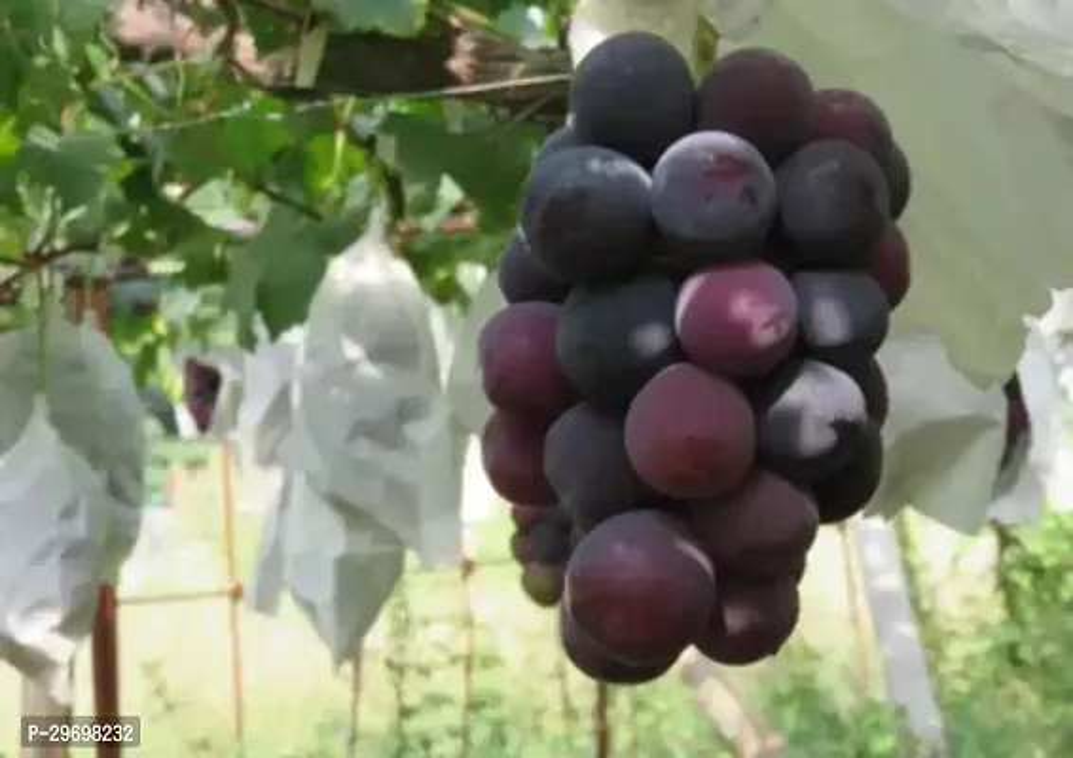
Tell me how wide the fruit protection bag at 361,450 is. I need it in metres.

0.120 metres.

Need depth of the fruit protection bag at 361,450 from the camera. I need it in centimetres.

189.9 centimetres.

